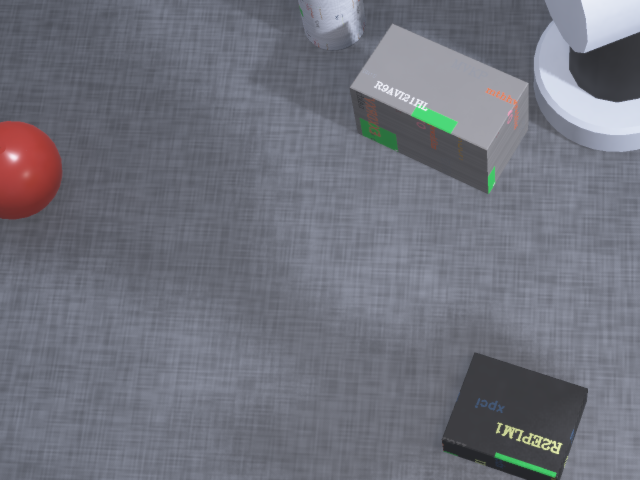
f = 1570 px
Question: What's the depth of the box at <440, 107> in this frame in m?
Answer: 1.21 metres

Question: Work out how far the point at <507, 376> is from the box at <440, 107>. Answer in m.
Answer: 0.22 metres

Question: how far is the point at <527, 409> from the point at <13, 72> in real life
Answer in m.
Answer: 0.54 metres

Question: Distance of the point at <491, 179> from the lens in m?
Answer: 1.24 metres

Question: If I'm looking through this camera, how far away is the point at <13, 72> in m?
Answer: 1.36 metres

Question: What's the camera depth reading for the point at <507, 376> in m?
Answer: 1.16 metres

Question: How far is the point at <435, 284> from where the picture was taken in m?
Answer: 1.23 metres

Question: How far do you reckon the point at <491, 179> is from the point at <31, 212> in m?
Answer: 0.37 metres

